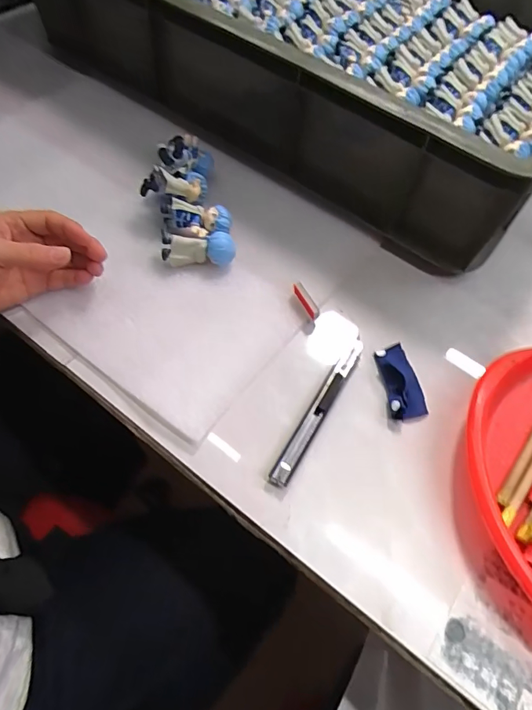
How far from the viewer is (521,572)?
0.294 meters

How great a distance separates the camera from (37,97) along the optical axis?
21.70 inches

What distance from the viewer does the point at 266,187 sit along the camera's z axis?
1.564 feet

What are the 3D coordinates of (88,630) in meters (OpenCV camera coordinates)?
(-0.154, 0.239, 0.402)

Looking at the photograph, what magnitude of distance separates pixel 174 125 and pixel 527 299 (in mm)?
407

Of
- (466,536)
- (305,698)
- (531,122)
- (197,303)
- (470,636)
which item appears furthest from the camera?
(305,698)

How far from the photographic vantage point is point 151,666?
18.35 inches

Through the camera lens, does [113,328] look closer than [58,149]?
Yes

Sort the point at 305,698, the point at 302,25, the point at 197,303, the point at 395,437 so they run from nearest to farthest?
the point at 395,437 < the point at 197,303 < the point at 302,25 < the point at 305,698

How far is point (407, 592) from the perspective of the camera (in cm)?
29.8

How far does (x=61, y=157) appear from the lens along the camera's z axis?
1.586 feet

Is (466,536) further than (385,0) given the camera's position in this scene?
No

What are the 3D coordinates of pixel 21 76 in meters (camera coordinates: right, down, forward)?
(-0.300, -0.341, 0.570)

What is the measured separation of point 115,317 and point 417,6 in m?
0.549

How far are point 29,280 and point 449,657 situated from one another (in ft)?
1.311

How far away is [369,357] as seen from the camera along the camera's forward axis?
381 millimetres

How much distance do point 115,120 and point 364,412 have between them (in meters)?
0.433

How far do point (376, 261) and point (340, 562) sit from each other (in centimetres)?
25.9

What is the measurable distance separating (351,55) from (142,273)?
354 mm

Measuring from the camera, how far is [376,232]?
440 mm

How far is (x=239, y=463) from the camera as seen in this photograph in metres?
0.329

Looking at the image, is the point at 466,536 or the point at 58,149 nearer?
the point at 466,536

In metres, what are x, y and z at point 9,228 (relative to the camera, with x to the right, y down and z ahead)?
(-0.199, -0.098, 0.360)
